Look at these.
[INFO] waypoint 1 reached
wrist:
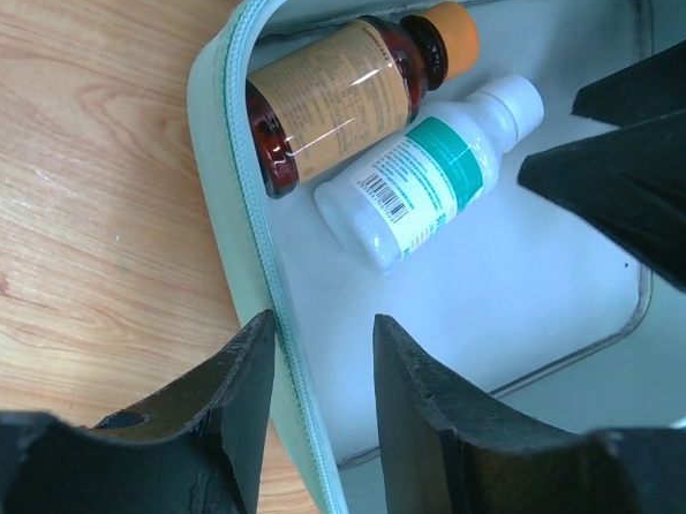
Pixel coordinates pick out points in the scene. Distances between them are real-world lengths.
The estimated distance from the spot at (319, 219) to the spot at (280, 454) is 124 millimeters.
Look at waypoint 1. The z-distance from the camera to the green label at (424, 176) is 190 millimeters.
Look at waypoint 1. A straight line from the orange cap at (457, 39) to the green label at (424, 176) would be 54 millimeters long.
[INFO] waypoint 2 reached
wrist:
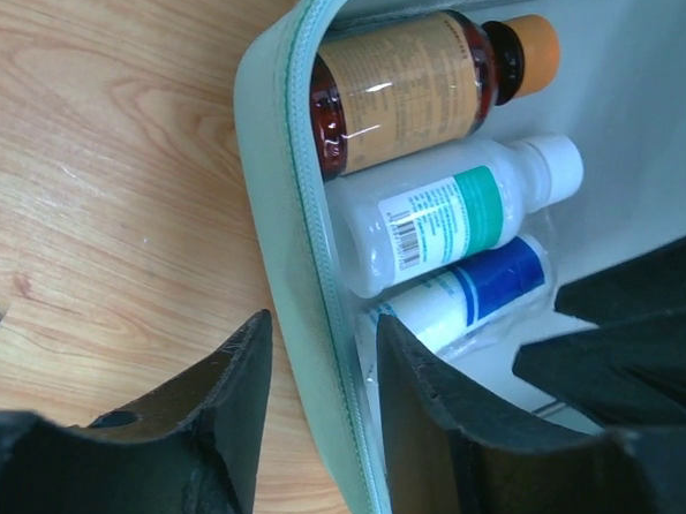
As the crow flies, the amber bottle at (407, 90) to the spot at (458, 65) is 19 millimeters.
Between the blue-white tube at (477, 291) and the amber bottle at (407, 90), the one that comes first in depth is the amber bottle.
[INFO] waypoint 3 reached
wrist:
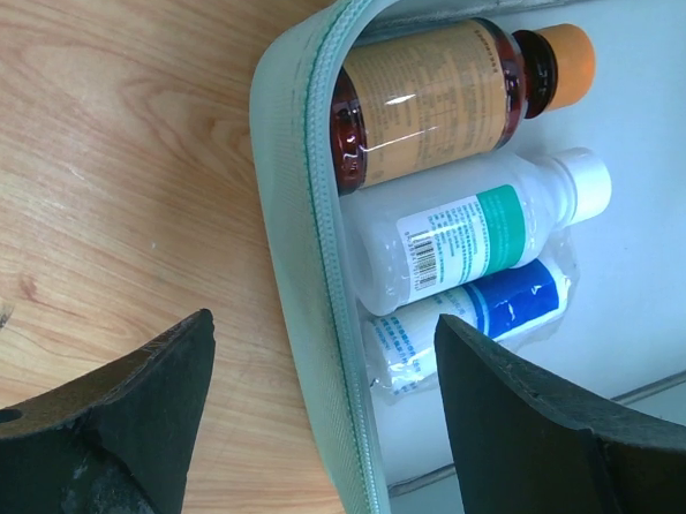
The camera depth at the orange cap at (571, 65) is 169 millimeters.
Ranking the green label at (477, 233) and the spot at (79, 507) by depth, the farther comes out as the green label at (477, 233).
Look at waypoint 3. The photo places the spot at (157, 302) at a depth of 190 millimeters.
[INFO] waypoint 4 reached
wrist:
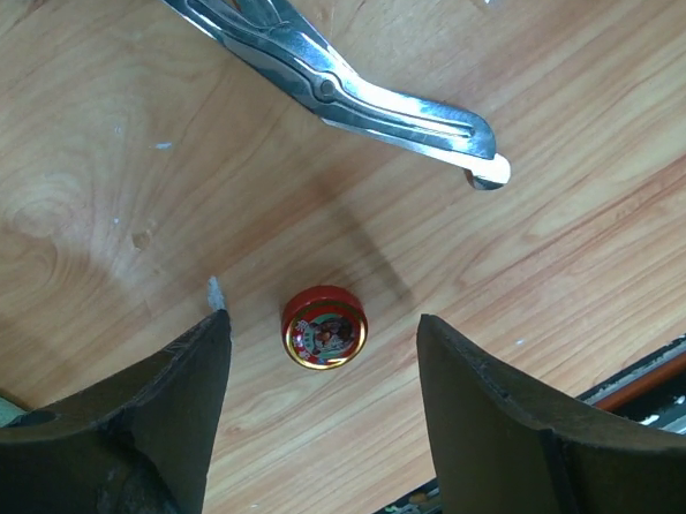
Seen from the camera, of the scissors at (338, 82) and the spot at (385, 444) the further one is the spot at (385, 444).
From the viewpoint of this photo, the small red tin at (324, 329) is 145 millimeters away.
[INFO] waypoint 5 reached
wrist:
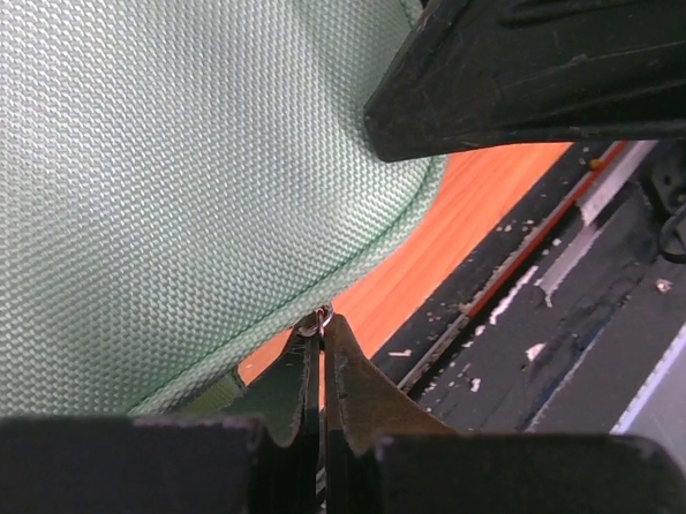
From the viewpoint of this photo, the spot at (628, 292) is 304 millimeters away.
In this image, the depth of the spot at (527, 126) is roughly 95 millimeters.
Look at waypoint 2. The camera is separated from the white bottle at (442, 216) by 170 millimeters.
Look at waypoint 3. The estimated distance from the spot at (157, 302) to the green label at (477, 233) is 121 millimeters.
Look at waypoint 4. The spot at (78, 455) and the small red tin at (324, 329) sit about 93 millimeters from each other.
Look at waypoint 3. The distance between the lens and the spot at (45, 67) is 157 millimeters.
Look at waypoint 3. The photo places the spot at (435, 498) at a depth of 235 millimeters.
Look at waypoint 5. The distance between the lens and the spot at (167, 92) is 101 millimeters.
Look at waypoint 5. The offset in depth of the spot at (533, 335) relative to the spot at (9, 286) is 184 millimeters.
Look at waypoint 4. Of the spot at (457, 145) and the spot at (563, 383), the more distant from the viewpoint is the spot at (563, 383).
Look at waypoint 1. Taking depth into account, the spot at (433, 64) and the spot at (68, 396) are 200 millimeters apart.
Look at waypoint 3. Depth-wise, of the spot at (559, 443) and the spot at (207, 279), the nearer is the spot at (559, 443).
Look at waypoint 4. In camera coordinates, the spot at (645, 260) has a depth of 163 millimeters.
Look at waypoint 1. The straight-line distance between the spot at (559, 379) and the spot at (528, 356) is 23 millimeters.
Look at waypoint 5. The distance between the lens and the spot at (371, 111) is 103 millimeters.
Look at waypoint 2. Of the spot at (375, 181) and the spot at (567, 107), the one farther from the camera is the spot at (567, 107).
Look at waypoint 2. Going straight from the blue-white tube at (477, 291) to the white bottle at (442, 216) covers 47 millimeters.
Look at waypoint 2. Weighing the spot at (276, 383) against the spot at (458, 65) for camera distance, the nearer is the spot at (458, 65).
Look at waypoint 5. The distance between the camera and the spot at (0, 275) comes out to 88 millimeters.
